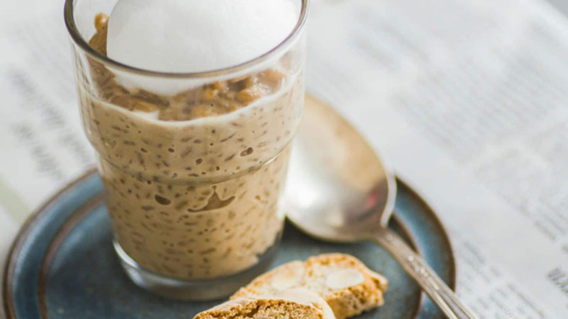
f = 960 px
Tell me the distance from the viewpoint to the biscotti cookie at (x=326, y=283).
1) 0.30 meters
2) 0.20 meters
1
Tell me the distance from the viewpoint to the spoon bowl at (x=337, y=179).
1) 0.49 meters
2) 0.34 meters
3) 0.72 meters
2
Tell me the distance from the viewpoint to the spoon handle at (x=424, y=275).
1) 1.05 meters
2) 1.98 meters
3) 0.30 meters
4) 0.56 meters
3
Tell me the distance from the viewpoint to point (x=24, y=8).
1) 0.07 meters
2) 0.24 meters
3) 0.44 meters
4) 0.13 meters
3
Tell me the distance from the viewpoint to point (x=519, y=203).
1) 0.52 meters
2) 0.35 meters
2
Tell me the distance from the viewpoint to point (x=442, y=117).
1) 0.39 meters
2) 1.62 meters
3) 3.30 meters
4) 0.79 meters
1
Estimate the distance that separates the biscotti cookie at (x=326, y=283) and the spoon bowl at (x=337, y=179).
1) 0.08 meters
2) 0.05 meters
2
